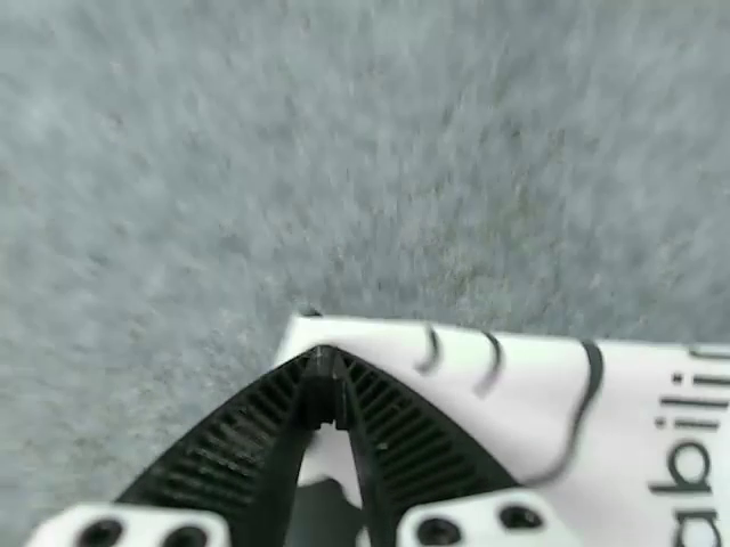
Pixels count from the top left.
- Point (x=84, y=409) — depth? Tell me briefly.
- Estimated at 138mm.
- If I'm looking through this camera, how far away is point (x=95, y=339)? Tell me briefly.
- 140mm or so.
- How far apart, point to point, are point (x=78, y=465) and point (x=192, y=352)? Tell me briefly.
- Approximately 41mm.
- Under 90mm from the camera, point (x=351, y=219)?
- no
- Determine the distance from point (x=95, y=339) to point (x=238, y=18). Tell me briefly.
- I'd say 99mm.
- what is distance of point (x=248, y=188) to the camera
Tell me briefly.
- Roughly 147mm.
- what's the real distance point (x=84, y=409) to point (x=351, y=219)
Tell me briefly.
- My estimate is 88mm.
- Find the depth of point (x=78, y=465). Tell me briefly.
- 137mm.
